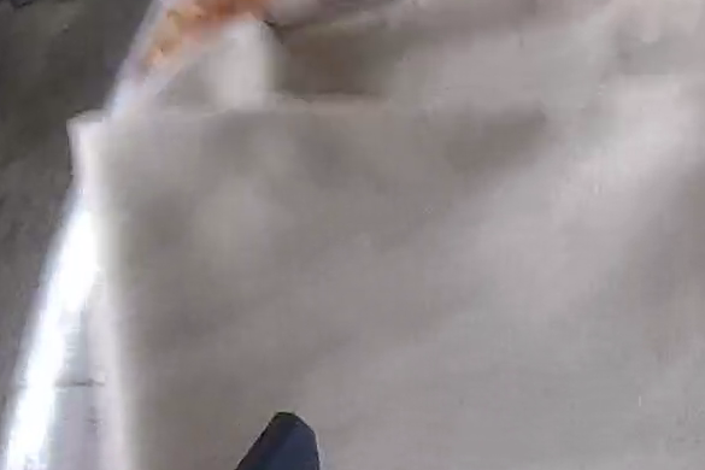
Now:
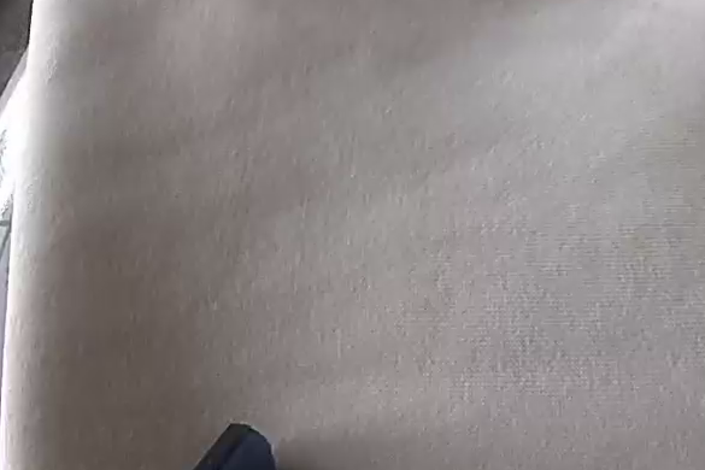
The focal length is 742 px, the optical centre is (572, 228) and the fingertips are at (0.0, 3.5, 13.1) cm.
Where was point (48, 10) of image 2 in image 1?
[99, 208]
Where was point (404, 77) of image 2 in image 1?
[397, 251]
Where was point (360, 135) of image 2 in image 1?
[368, 302]
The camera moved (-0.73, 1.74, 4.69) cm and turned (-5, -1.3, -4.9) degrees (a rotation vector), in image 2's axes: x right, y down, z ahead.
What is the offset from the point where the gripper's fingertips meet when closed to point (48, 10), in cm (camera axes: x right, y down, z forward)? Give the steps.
Same point in image 1: (99, 208)
Lens distortion: too large to triangulate
Estimated depth: about 13.6 cm
Right of the camera: about -12.3 cm
Down from the camera: about -5.1 cm
From the fingertips = (right, down, depth) - fingertips = (-12.3, -5.1, 13.6) - (0.0, 3.5, 13.1) = (-12.3, -8.6, 0.5) cm
Between the fingers? no
